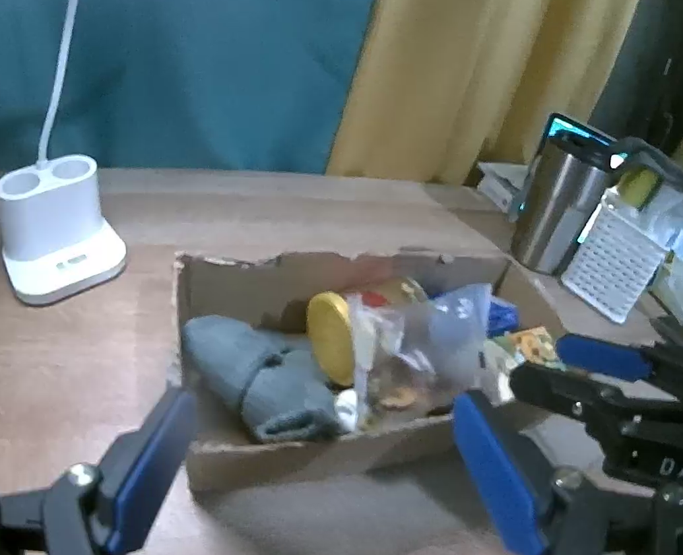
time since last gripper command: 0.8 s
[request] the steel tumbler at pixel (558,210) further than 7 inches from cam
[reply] Yep
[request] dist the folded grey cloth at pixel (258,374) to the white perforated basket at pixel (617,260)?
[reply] 15.9 inches
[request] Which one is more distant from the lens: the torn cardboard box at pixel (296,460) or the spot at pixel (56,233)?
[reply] The spot at pixel (56,233)
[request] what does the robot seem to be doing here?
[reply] it seems to be reaching toward a cardboard box of assorted items, maybe to pick something out or put something in.
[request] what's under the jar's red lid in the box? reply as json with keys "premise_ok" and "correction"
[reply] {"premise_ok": false, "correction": "the jar's lid is yellow, not red"}
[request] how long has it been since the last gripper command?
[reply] 0.8 s
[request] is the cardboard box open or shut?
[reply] open at the top
